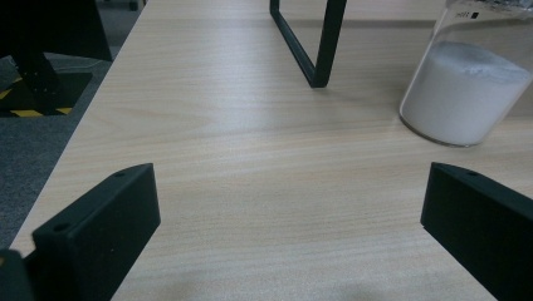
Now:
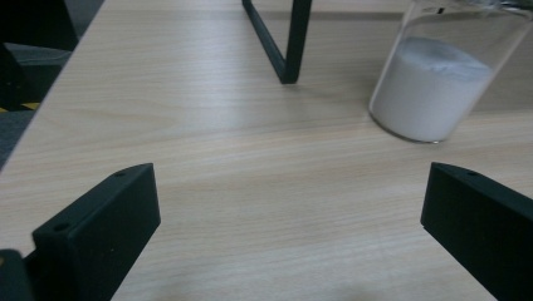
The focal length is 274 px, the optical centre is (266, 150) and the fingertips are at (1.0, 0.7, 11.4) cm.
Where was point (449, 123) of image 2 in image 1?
[484, 126]
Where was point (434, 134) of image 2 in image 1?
[468, 138]
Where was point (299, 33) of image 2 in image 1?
[331, 38]
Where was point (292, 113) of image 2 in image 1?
[321, 115]
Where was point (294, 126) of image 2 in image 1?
[323, 127]
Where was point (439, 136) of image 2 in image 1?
[473, 139]
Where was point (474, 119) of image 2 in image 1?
[513, 124]
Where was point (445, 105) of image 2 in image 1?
[480, 107]
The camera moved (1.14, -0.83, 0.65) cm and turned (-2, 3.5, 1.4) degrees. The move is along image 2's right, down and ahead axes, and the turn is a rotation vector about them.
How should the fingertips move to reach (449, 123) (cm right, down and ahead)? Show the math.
In image 1: (484, 126)
Lens distortion: small
Without the rotation = (484, 126) rotated by (2, -3.5, -1.4) degrees = (458, 113)
Shift in y = 113 - 123 = -10 px
Pixels from centre = 113 - 150 = -37 px
Depth = (focal length * move down - pixels from centre * move ahead) / shift = (274 * (-0.83) - (-37) * 0.65) / (-10) = (-227.42 - (-24.05)) / (-10) = -203.37 / (-10) = 20.3 cm
Right of the camera = (x - centre x) * depth / focal length = (449 - 266) * 20.3 / 274 = 13.6 cm
Down from the camera = (y - centre y) * depth / focal length = (123 - 150) * 20.3 / 274 = -2.0 cm
From the fingertips = (right, down, depth) - fingertips = (13.6, -2.0, 20.3) - (1.0, 0.7, 11.4) = (12.6, -2.7, 8.9) cm
Between the fingers? no
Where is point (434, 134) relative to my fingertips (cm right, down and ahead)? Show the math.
In image 1: (468, 138)
Lens distortion: small
Without the rotation = (468, 138) rotated by (2, -3.5, -1.4) degrees = (443, 125)
Shift in x = 443 - 434 = 9 px, too small to triangulate
Estimated depth ~ 21.0 cm
Right of the camera = (x - centre x) * depth / focal length = (434 - 266) * 21.0 / 274 = 12.9 cm
Down from the camera = (y - centre y) * depth / focal length = (134 - 150) * 21.0 / 274 = -1.2 cm
From the fingertips = (right, down, depth) - fingertips = (12.9, -1.2, 21.0) - (1.0, 0.7, 11.4) = (11.9, -1.9, 9.6) cm
Between the fingers? no
